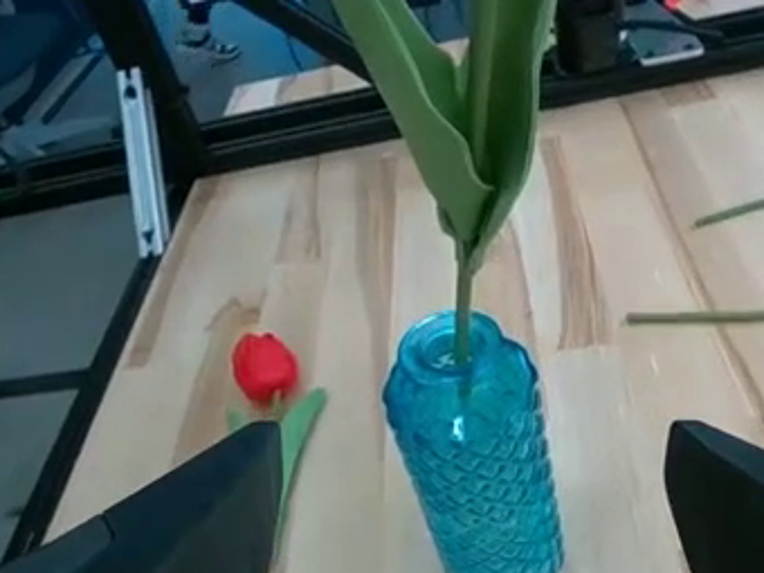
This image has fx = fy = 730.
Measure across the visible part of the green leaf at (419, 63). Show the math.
Real size ≈ 1.5 cm
Edge pixels: (376, 87), (444, 51)
Apparent size = √((444 − 376)² + (87 − 51)²) = 77 px
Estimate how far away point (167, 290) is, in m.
0.533
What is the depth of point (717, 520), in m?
0.094
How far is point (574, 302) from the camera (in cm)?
43.5
